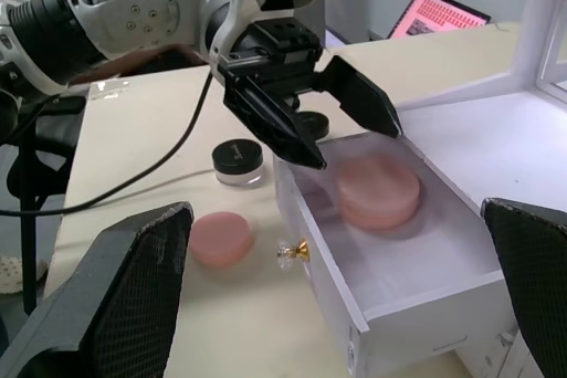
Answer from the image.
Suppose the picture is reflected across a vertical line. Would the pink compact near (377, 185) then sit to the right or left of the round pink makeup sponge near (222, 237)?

left

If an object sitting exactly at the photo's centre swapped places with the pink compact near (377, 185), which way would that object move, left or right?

right

